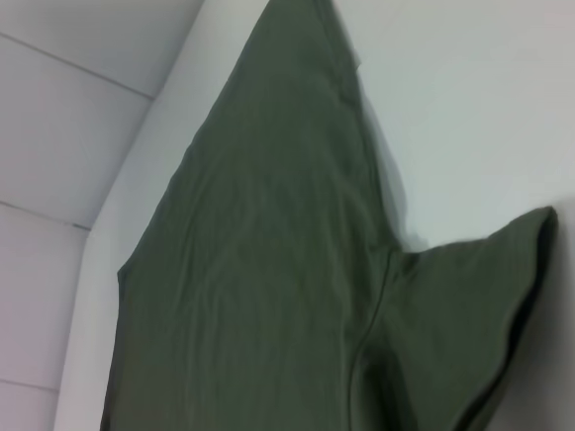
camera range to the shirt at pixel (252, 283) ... 0.463 m
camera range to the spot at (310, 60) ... 0.500 m
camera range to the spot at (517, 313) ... 0.232 m
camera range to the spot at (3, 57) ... 1.020 m
